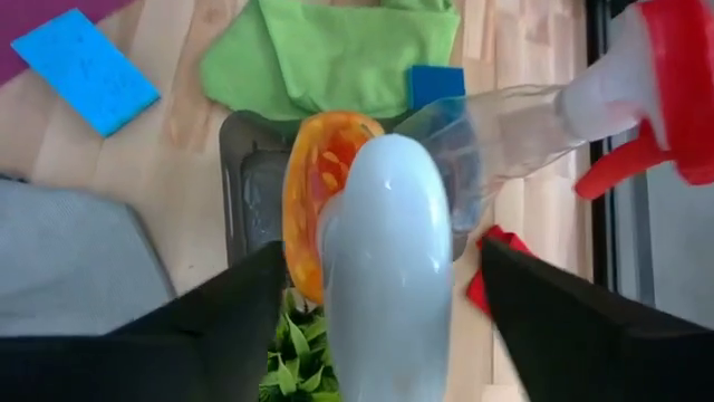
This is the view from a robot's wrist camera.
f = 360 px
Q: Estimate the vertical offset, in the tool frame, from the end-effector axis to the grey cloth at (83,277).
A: Down by 113mm
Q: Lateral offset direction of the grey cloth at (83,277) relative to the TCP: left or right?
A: Left
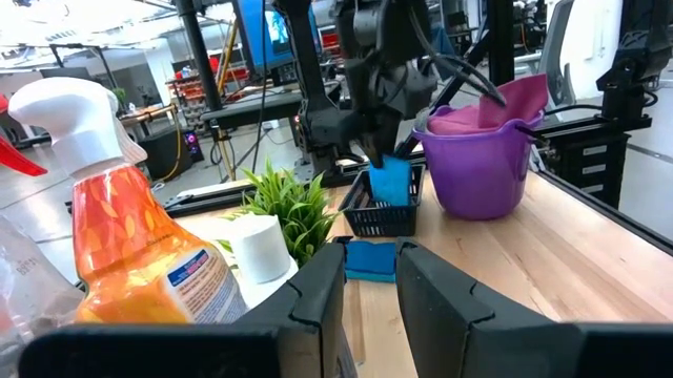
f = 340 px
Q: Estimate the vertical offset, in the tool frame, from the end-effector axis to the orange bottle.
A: Down by 47mm
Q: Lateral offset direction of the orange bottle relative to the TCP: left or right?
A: Left
